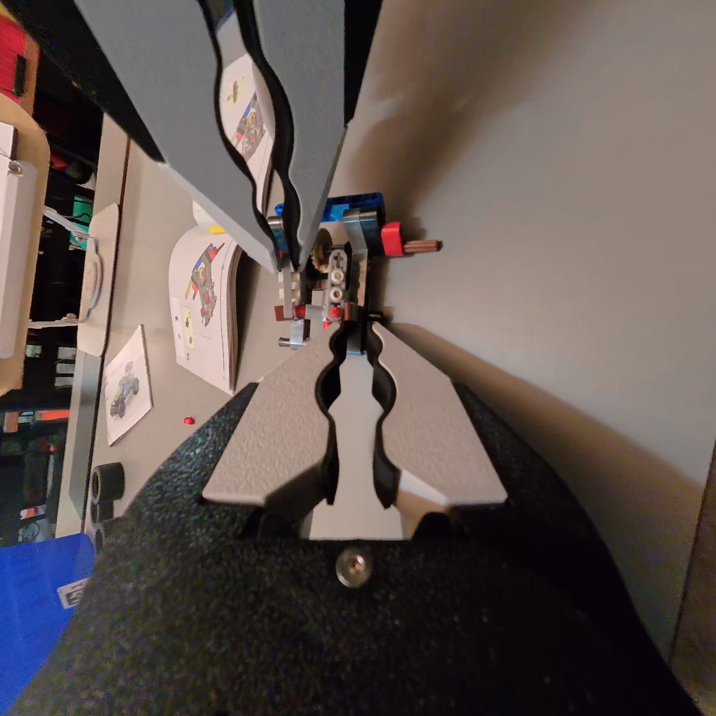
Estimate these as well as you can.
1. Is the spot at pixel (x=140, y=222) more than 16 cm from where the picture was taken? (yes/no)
Yes
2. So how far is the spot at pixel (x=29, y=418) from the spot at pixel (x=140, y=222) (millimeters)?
2180 mm
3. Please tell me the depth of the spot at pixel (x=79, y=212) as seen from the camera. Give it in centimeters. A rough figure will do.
173 cm
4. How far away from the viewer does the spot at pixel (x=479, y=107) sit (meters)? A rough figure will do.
0.13 m
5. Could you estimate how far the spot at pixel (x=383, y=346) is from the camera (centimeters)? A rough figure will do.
12 cm
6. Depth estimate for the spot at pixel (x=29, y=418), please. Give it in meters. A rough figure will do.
1.74 m
